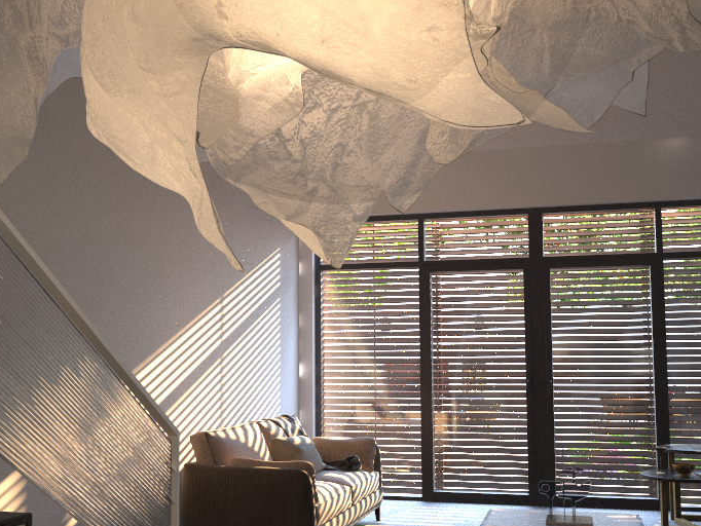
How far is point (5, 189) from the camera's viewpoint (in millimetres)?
4570

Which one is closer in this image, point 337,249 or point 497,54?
point 337,249

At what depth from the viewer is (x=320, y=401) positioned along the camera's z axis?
9.46 meters

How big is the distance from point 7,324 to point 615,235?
710 centimetres

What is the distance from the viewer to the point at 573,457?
888cm

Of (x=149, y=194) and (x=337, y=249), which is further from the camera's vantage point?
(x=149, y=194)

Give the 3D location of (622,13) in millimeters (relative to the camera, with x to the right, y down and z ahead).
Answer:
(285, -262, 980)

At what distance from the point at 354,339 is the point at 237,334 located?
206 centimetres

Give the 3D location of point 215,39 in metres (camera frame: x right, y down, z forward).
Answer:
(-0.11, -0.17, 0.71)

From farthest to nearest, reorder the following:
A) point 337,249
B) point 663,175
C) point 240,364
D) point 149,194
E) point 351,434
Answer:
point 351,434 → point 663,175 → point 240,364 → point 149,194 → point 337,249

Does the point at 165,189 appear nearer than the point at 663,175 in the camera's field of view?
Yes

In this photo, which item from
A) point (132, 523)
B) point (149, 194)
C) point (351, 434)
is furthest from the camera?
point (351, 434)

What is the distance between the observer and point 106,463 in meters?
3.58

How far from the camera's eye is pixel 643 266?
8916 millimetres

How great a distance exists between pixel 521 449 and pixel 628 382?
3.96ft

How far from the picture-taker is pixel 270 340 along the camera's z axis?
28.1 ft

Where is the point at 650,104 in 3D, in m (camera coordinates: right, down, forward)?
(2.38, -1.26, 7.40)

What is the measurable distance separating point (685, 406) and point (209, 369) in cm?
458

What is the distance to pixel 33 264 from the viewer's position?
3147 mm

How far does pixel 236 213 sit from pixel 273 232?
3.29 ft

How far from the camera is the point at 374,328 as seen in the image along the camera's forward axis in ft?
31.1

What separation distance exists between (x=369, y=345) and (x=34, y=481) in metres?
6.51

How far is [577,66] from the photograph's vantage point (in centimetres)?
107
